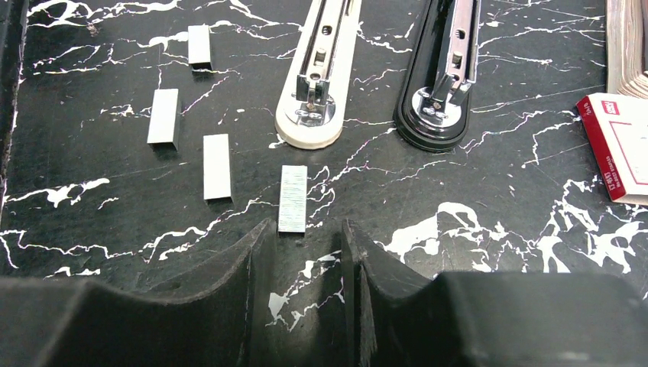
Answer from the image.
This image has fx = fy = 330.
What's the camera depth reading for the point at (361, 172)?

17.3 cm

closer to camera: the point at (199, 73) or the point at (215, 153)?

the point at (215, 153)

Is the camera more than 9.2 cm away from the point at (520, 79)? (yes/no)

yes

